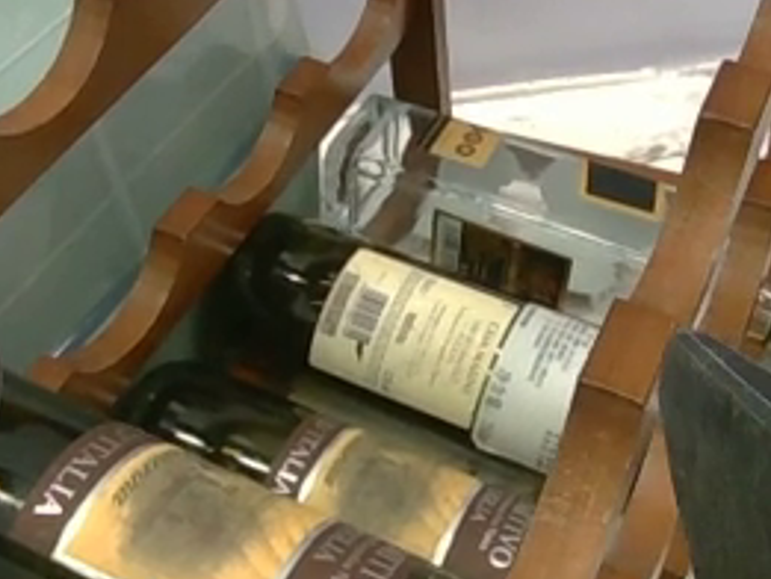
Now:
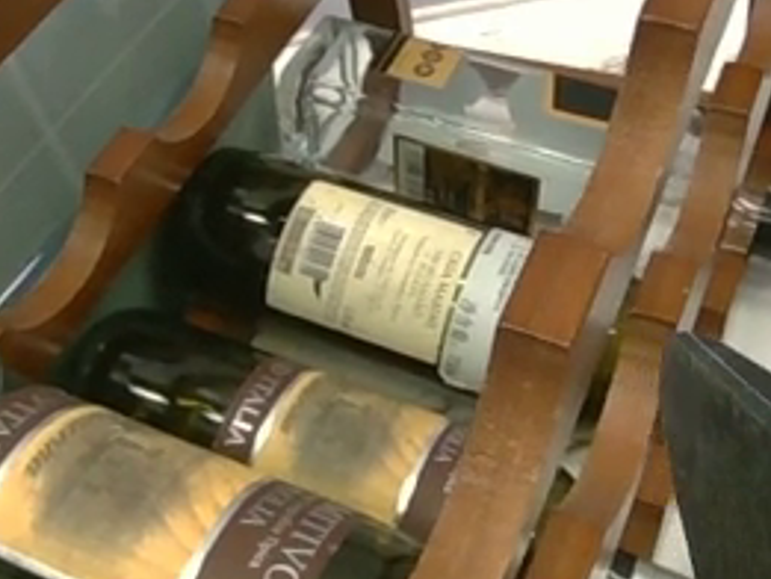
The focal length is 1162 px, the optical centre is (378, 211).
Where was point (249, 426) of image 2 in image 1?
[294, 477]
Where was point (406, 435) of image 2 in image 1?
[443, 494]
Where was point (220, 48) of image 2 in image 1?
[279, 119]
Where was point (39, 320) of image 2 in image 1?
[104, 365]
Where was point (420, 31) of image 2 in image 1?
[458, 112]
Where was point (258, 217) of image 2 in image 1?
[299, 278]
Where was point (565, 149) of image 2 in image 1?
[596, 231]
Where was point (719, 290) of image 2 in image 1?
hidden
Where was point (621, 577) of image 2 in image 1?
out of view
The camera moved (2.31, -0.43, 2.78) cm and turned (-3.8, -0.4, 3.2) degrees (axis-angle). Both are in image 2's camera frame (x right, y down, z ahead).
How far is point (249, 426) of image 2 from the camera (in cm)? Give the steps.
Match in image 1: (294, 477)
Lens distortion: small
With the camera's turn undone = (294, 477) rotated by (3.8, 0.4, -3.2) degrees = (316, 401)
Disparity in x = 316 − 249 = 67 px
Pixels from centre = 316 − 378 = -62 px
Depth = (focal length × move right − pixels from centre × move ahead) / disparity = (1162 × 2.31 − (-62) × 2.78) / 67 = (2684.22 − (-172.36)) / 67 = 2856.58 / 67 = 42.6 cm
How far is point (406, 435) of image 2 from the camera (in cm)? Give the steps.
Match in image 1: (443, 494)
Lens distortion: small
With the camera's turn undone = (443, 494) rotated by (3.8, 0.4, -3.2) degrees = (464, 409)
Disparity in x = 464 − 406 = 58 px
Pixels from centre = 464 − 378 = 86 px
Depth = (focal length × move right − pixels from centre × move ahead) / disparity = (1162 × 2.31 − 86 × 2.78) / 58 = (2684.22 − 239.08) / 58 = 2445.14 / 58 = 42.2 cm
